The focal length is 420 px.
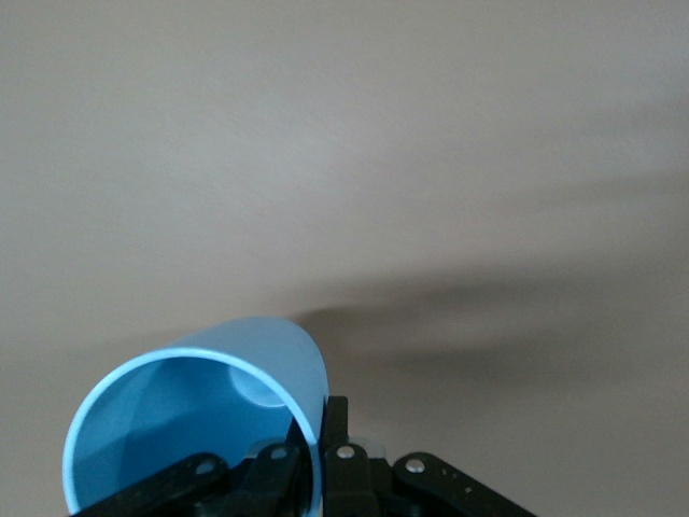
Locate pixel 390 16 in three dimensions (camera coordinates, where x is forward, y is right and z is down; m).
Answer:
(0.260, 0.027, -0.155)

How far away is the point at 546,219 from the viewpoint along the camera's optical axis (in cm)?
28.1

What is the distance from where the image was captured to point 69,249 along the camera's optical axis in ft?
0.91

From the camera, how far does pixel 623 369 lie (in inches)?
11.72

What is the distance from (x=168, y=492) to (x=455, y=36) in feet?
0.92

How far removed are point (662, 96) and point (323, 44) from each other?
0.733ft

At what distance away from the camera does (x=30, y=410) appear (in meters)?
0.29

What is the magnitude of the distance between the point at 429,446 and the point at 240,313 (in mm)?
166

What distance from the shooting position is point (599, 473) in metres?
0.31

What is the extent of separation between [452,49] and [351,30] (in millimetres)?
65

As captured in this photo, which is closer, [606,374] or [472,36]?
[472,36]

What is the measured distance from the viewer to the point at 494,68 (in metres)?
0.27

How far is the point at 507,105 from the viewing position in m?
0.27

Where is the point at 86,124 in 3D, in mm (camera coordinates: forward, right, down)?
(267, -169, -90)

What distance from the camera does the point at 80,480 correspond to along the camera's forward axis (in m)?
0.13

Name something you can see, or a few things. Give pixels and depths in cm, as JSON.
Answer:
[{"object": "blue cup", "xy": [205, 416], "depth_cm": 18.8}]
